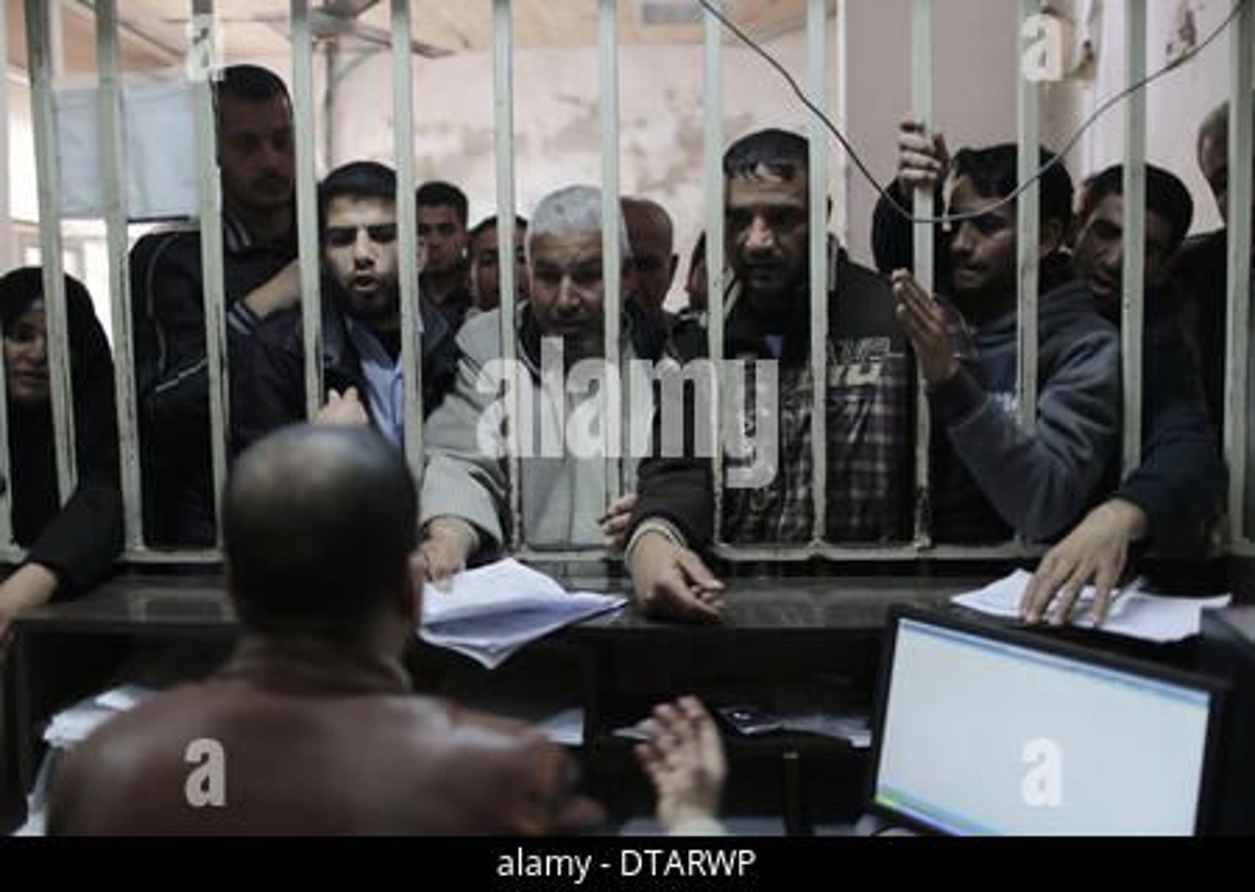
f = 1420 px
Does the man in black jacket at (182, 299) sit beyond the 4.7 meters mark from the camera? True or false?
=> false
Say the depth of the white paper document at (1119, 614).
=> 1.81 meters
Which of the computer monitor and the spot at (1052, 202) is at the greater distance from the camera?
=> the spot at (1052, 202)
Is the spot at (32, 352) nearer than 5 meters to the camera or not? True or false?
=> true
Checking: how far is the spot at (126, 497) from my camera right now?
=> 2.07 meters
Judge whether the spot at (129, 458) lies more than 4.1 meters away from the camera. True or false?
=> false
